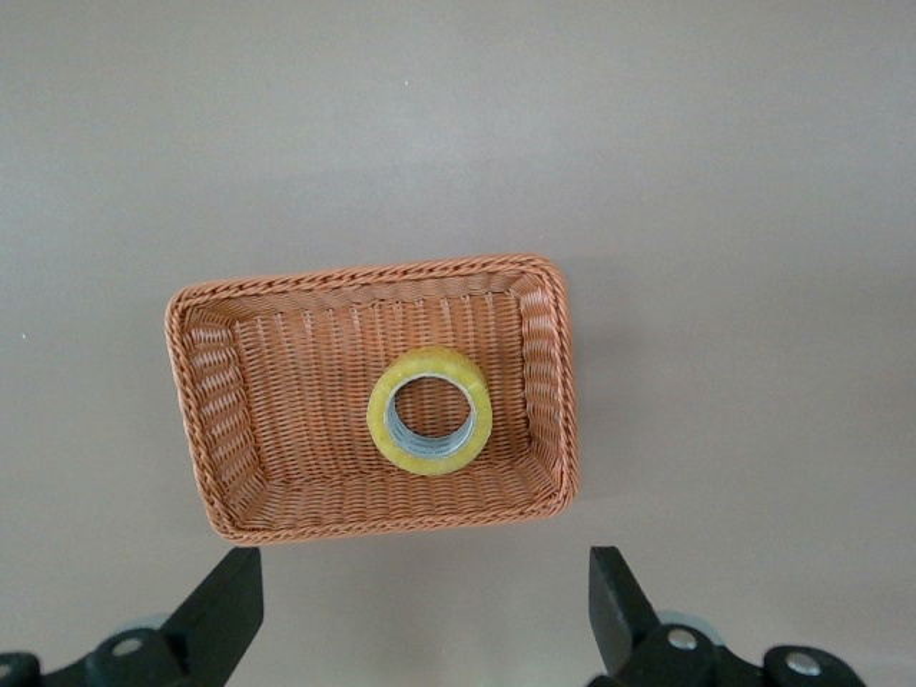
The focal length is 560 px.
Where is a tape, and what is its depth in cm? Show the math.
Position in the image: (418, 454)
Edges: (368, 410), (491, 410)
Size in the image = 491 - 368 = 123 px
True size ≈ 11.0 cm
Depth = focal length * true size / size in the image = 560 * 11.0 / 123 = 50.1 cm
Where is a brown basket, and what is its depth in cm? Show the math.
Position in the image: (278, 357)
Edges: (184, 417), (572, 382)
Size in the image = sqrt((572 - 184)^2 + (417 - 382)^2) = 390 px
True size ≈ 34.4 cm
Depth = focal length * true size / size in the image = 560 * 34.4 / 390 = 49.4 cm
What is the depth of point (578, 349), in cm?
54.1
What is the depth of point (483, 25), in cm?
48.1
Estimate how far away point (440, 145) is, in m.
0.500
